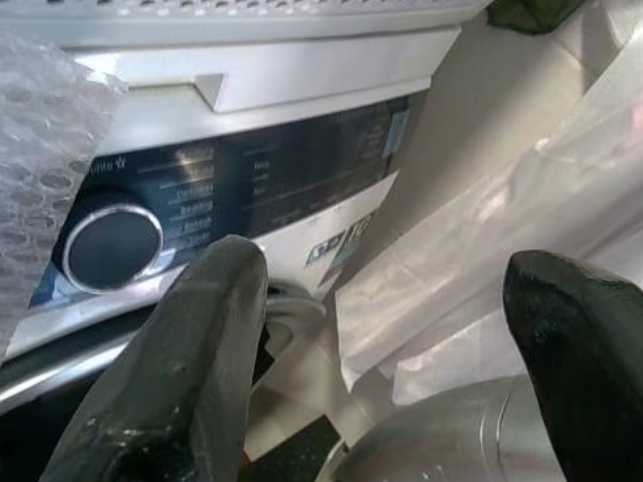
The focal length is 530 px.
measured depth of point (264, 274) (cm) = 10.1
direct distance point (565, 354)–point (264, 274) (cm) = 5.4
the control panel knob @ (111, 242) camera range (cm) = 25.8
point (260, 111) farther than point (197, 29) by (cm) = 8.8
